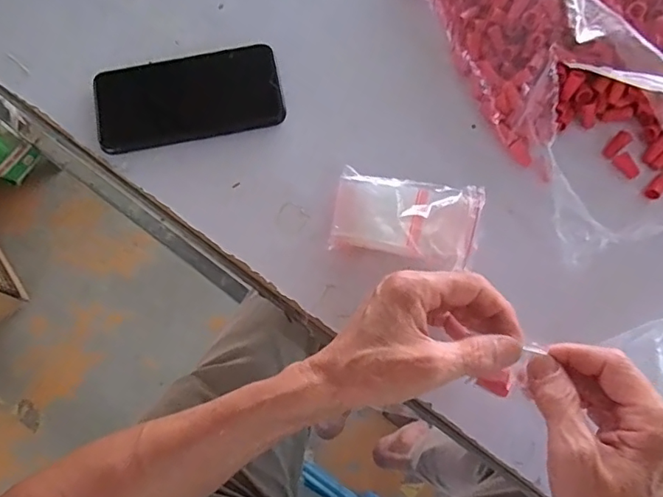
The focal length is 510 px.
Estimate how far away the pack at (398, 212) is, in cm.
40.3
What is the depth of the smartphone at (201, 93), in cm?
43.8
